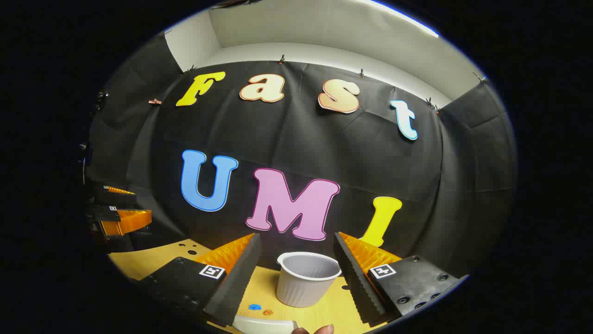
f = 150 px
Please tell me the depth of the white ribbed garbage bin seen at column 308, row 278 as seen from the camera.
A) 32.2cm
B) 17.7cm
A
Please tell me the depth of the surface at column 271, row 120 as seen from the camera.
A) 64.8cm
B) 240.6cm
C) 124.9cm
A
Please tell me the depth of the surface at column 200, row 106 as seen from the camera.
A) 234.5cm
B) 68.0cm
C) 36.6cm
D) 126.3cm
B
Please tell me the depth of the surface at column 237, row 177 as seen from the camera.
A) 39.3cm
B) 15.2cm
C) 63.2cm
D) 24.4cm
C
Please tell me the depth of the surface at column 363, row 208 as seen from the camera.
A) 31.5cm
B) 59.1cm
B
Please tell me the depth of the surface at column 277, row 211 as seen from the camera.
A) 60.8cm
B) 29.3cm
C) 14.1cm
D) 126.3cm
A
